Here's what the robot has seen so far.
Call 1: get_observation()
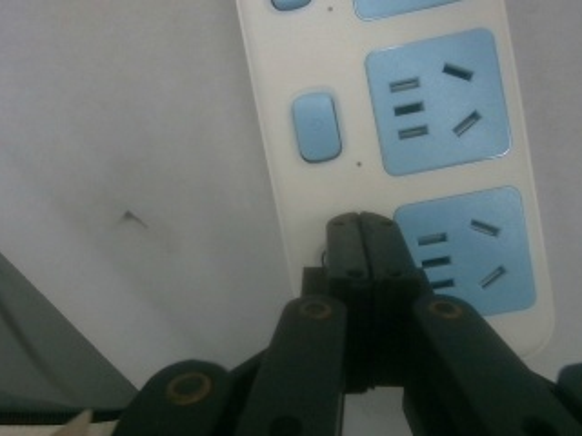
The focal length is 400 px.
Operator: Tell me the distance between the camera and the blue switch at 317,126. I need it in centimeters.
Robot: 10.5
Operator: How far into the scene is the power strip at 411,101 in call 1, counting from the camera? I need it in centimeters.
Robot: 10.2
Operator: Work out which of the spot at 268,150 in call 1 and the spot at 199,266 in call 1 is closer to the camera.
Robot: spot at 268,150 in call 1
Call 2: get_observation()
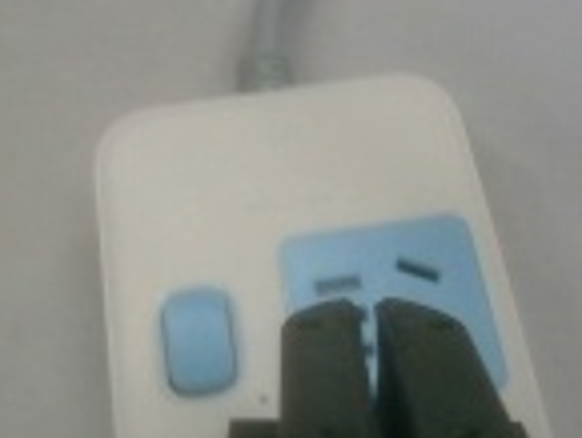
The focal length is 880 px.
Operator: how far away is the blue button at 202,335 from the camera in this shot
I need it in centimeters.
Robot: 14.4
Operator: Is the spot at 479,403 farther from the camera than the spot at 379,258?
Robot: No
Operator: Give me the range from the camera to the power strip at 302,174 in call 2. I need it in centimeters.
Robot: 16.1
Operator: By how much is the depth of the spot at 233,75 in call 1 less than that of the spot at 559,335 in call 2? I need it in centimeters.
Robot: 3.8
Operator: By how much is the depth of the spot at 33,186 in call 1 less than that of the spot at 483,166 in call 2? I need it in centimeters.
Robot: 4.3
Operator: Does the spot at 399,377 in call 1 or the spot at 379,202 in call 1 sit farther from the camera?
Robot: spot at 379,202 in call 1
